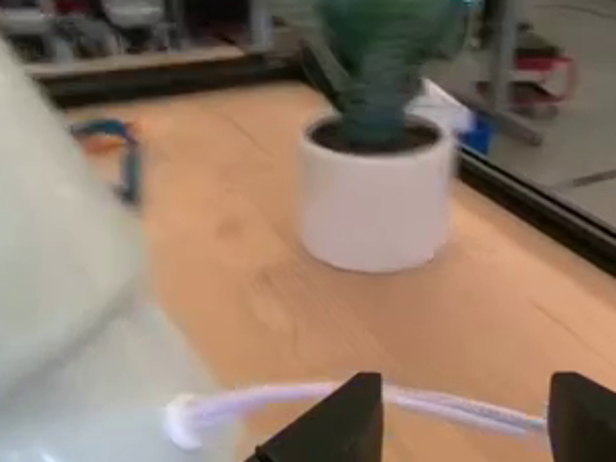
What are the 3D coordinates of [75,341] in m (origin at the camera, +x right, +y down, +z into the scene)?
(-0.049, 0.024, 0.145)

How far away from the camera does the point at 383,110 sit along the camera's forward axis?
38.0 centimetres

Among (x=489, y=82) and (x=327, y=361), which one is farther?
(x=489, y=82)

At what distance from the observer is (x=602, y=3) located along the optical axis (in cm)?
521.0

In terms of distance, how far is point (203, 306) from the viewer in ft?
1.204

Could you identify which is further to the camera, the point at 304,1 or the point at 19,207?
the point at 304,1

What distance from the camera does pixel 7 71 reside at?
15.8 centimetres

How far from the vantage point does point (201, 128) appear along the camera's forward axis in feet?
2.080

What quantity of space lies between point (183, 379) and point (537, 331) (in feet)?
0.729

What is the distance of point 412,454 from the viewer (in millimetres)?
260

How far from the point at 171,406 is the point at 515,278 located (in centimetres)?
27.0

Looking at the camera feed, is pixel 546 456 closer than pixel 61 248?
No

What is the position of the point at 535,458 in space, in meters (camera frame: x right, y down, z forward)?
(0.094, 0.094, 0.252)

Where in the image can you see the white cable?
(280, 394)

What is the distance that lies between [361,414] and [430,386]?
22.4 centimetres

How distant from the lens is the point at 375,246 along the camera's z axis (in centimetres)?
38.4

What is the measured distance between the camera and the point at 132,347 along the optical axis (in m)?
0.160

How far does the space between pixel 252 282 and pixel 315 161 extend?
7.9cm
